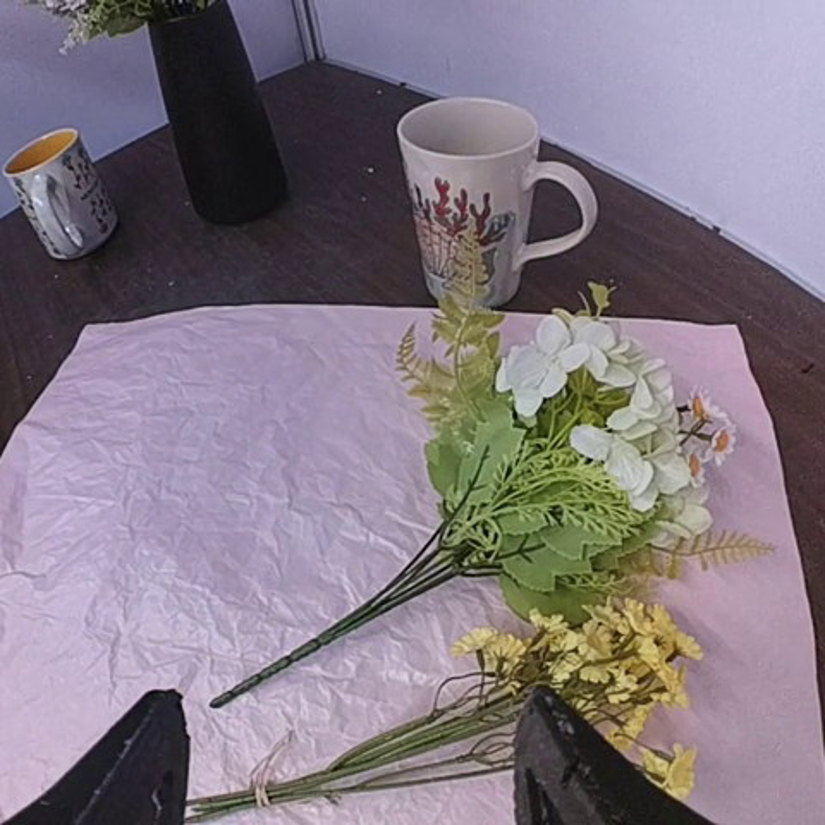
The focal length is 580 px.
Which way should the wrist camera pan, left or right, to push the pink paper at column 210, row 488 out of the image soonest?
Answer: right
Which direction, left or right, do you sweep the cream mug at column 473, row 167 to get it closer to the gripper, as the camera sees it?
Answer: left
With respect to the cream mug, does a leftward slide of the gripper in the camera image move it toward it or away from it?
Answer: away from it
